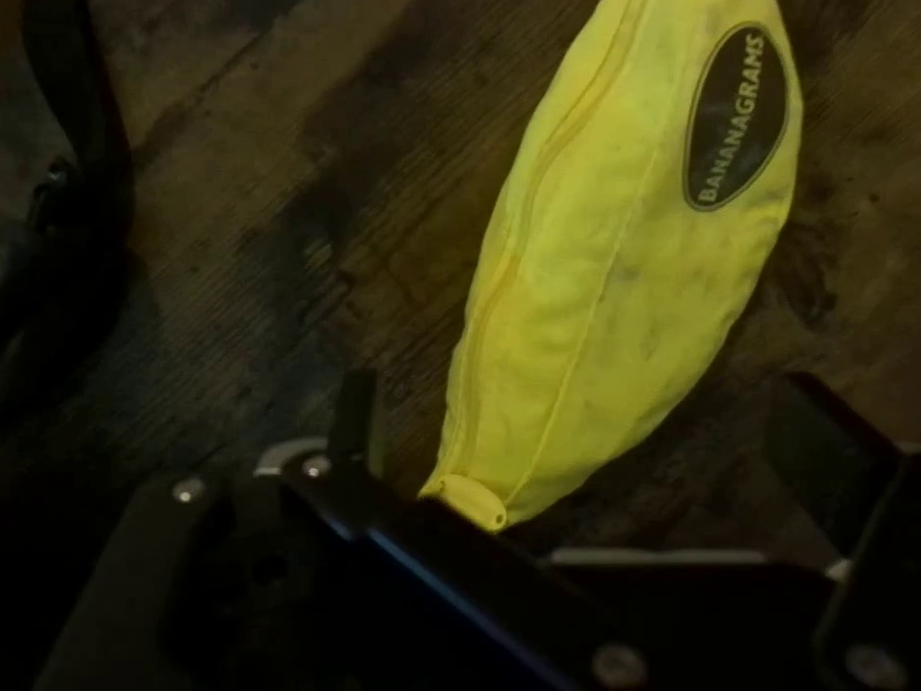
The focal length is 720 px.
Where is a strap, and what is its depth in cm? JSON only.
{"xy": [70, 94], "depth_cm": 23.3}
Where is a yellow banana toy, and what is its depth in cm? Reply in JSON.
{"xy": [625, 280], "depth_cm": 21.0}
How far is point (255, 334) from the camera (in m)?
0.262
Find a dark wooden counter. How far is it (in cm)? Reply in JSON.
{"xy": [254, 211], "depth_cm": 25.2}
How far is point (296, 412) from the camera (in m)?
0.270
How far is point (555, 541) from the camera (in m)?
0.289
